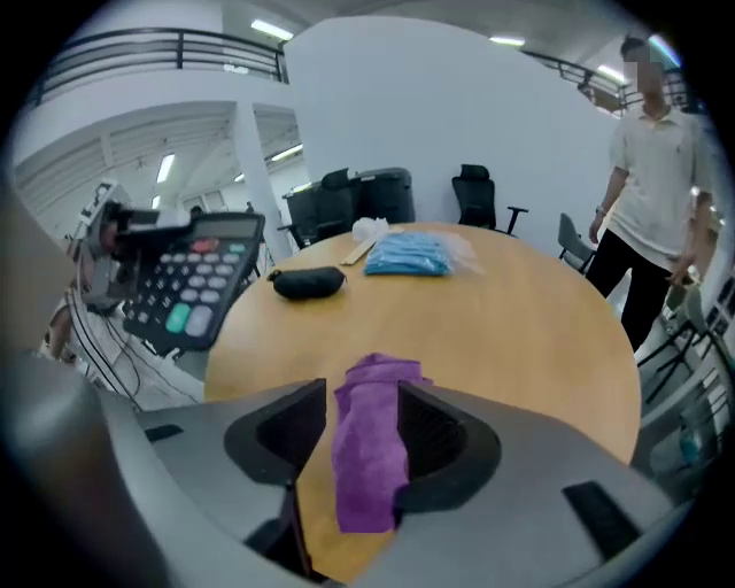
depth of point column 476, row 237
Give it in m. 0.568
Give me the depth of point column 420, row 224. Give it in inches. 29.6
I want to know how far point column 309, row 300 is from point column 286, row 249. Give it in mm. 2106
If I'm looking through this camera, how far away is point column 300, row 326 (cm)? 30.1
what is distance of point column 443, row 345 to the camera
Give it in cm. 23.0
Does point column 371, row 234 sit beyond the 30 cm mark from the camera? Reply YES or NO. YES
